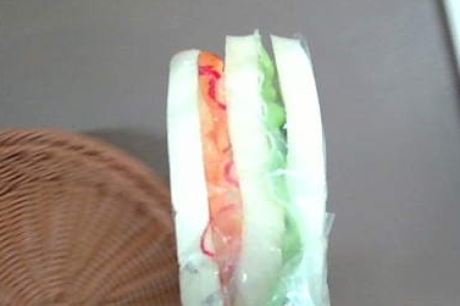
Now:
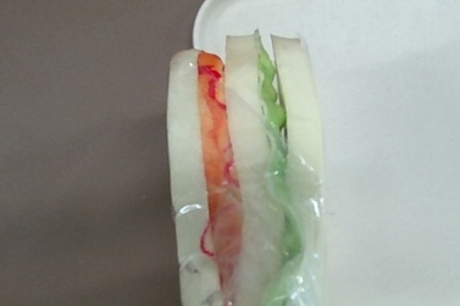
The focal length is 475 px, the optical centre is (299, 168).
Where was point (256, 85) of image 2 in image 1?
moved
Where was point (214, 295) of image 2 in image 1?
moved
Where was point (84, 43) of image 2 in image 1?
out of view
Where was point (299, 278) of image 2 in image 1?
moved
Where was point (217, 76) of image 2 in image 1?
moved
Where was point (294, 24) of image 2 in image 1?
out of view
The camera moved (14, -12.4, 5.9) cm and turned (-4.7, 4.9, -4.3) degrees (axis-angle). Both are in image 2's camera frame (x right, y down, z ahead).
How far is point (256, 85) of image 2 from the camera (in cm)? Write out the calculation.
Match in image 1: it moved, so can't triangulate
Depth ≈ 15.8 cm
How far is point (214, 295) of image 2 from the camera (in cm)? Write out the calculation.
Match in image 1: it moved, so can't triangulate
Depth ≈ 12.3 cm
